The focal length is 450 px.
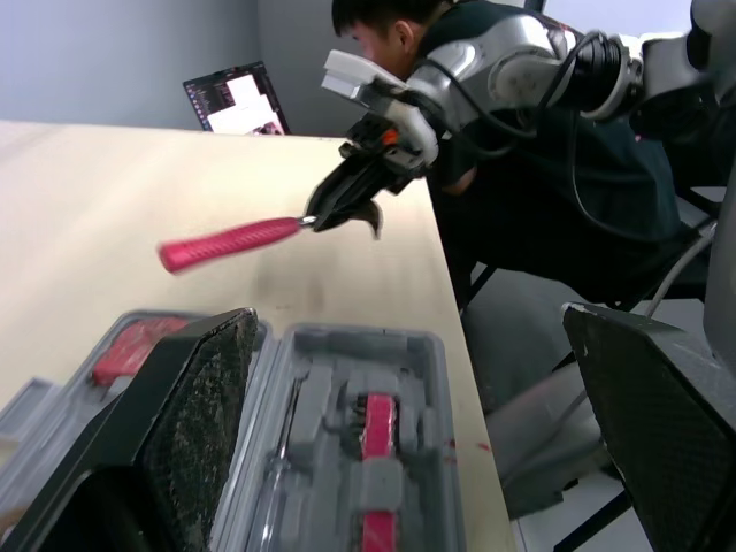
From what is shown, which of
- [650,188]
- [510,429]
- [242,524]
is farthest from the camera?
[650,188]

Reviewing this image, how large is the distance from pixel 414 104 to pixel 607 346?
273 millimetres

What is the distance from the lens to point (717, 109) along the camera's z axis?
0.32 m

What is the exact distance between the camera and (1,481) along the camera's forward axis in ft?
0.74

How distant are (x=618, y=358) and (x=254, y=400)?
0.23 m

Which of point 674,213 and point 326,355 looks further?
point 674,213

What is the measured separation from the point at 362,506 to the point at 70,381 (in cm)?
19.6

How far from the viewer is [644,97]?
0.33m

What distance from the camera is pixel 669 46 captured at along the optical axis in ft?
1.04

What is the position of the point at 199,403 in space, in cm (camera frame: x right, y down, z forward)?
(-2.7, 2.0, 7.0)

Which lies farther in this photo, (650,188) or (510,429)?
(650,188)

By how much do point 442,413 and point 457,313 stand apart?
0.385 feet

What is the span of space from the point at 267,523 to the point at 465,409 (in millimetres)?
138

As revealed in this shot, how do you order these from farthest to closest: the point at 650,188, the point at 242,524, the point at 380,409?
the point at 650,188
the point at 380,409
the point at 242,524

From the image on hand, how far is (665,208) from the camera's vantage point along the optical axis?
854mm

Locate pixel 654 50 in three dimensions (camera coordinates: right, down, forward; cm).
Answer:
(20.4, -16.4, 32.4)

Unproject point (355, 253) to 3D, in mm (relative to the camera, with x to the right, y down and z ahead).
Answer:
(-15, -23, 439)

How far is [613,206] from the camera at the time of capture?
841 mm

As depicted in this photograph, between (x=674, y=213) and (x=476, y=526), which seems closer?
(x=476, y=526)

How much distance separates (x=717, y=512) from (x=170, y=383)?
77mm

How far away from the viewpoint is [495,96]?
34.7 centimetres

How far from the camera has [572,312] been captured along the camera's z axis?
10.1cm

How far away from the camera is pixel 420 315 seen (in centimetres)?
36.8
